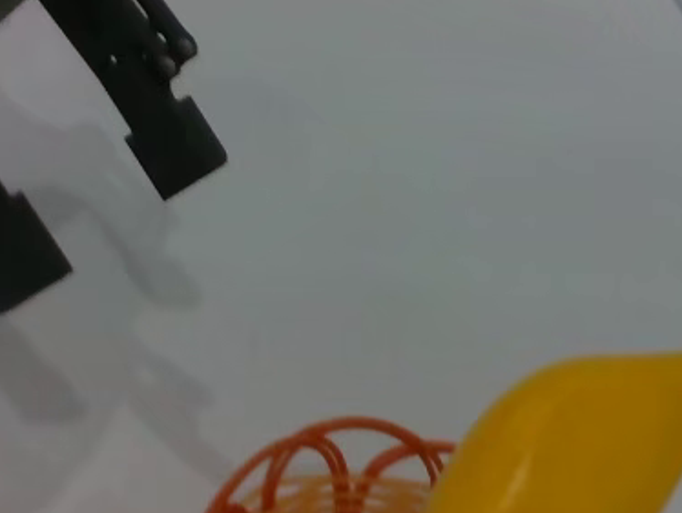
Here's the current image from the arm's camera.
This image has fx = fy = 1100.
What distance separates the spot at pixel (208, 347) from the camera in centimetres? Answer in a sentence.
I'd say 31.9 cm.
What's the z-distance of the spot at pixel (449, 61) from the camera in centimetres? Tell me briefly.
46.0 cm.
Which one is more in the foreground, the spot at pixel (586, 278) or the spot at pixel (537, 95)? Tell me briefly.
Looks like the spot at pixel (586, 278).
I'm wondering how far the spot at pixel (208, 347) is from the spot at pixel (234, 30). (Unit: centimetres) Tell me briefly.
Roughly 15.1 cm.
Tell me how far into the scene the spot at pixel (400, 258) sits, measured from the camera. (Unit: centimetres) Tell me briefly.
Roughly 37.4 cm.
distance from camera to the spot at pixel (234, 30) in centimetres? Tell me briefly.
41.9 cm.
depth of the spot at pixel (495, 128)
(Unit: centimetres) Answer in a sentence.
I'd estimate 44.2 cm.
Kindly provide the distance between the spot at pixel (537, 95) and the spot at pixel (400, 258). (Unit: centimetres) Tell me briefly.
Approximately 13.0 cm.
